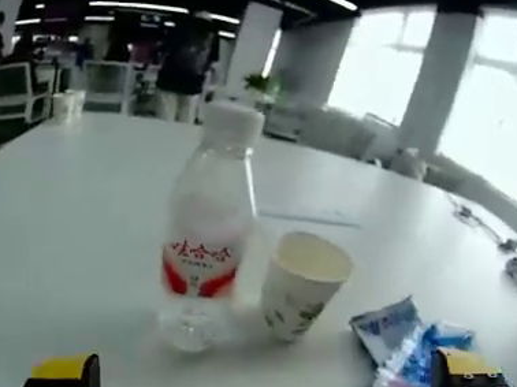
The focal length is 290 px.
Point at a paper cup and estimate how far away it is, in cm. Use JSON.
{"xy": [302, 285], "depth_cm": 20.3}
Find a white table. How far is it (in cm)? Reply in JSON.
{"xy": [37, 237], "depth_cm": 26.0}
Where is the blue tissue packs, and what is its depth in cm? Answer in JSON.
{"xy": [406, 354], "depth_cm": 23.3}
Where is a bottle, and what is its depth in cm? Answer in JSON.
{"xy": [204, 237], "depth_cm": 15.6}
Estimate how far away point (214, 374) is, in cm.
19.9
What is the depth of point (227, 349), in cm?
22.4
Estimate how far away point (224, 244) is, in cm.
16.3
